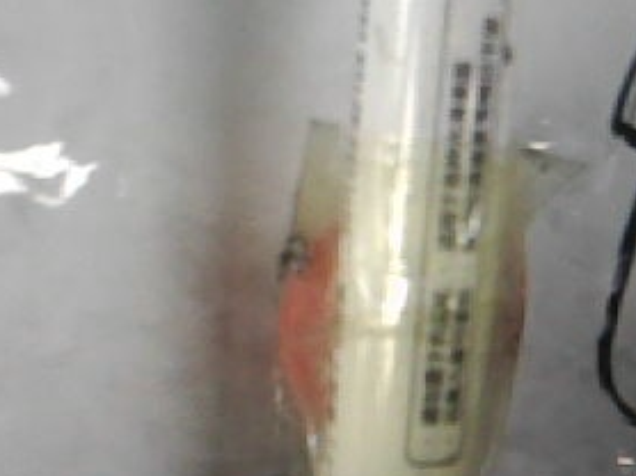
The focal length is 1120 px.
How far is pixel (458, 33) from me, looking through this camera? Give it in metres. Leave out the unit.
0.088

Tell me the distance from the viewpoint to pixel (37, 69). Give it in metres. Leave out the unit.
0.114

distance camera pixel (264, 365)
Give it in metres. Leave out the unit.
0.133

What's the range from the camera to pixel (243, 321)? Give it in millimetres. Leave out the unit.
131

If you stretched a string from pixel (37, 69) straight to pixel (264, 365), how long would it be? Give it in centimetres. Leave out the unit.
4.2

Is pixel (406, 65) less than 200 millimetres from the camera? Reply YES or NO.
YES

